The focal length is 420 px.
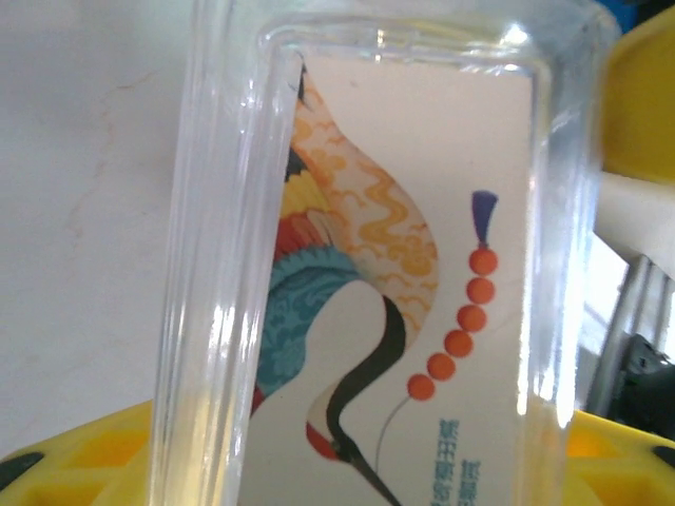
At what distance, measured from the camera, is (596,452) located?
0.226 feet

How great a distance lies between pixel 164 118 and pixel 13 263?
173mm

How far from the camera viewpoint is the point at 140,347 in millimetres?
238

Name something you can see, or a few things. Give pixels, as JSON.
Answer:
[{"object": "clear bottle", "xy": [401, 265]}]

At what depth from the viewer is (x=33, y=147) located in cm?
28.3

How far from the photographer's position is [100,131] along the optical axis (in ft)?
1.038

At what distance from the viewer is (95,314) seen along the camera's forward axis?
0.237 meters

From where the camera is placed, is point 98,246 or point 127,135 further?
point 127,135

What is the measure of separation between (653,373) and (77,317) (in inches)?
18.69

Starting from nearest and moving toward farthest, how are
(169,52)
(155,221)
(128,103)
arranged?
(155,221) → (128,103) → (169,52)

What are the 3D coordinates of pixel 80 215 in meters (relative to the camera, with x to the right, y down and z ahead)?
(-0.168, -0.024, 0.269)

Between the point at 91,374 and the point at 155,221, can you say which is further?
the point at 155,221

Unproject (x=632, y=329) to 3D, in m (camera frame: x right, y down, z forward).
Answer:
(0.346, 0.090, 0.483)

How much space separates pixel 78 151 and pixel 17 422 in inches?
7.41

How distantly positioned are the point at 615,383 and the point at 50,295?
1.555ft

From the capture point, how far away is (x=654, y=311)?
0.532 meters

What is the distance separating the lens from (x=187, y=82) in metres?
0.395

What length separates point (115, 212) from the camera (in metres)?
0.282
